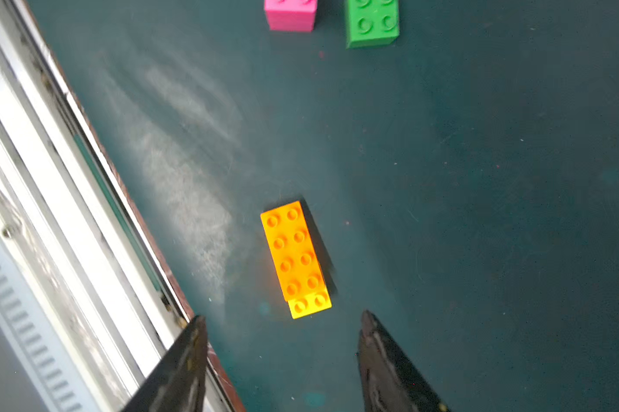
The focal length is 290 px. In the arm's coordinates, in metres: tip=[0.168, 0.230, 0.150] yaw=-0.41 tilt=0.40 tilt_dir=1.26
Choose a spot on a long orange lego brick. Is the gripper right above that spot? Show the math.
Long orange lego brick: at (296, 265)
Spot straight below the gripper: (279, 229)
Gap right in the image ~ 0.014 m
Gap up in the image ~ -0.024 m
Image right, in the arm's axes = (cos(yaw), sin(yaw)) = (cos(-0.41), sin(-0.41)) = (0.917, -0.399)
Image up, in the arm's axes = (-sin(yaw), cos(yaw)) = (0.399, 0.917)
Move = gap right * image right + gap up * image up = 0.014 * (0.917, -0.399) + (-0.024) * (0.399, 0.917) = (0.003, -0.028) m
Goal = tip + move = (0.168, 0.230) + (0.003, -0.028) = (0.171, 0.202) m
Length of the move = sqrt(0.003**2 + (-0.028)**2) = 0.028 m
Lined up (within 0.02 m)? 0.028 >= 0.02, so no
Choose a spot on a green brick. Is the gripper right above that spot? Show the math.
Green brick: at (371, 3)
Spot straight below the gripper: (279, 229)
Gap right in the image ~ 0.061 m
Gap up in the image ~ 0.150 m
Image right, in the arm's axes = (cos(yaw), sin(yaw)) = (cos(-0.41), sin(-0.41)) = (0.917, -0.399)
Image up, in the arm's axes = (-sin(yaw), cos(yaw)) = (0.399, 0.917)
Move = gap right * image right + gap up * image up = 0.061 * (0.917, -0.399) + 0.150 * (0.399, 0.917) = (0.116, 0.113) m
Goal = tip + move = (0.168, 0.230) + (0.116, 0.113) = (0.284, 0.343) m
Length of the move = sqrt(0.116**2 + 0.113**2) = 0.162 m
Lined up (within 0.02 m)? 0.162 >= 0.02, so no
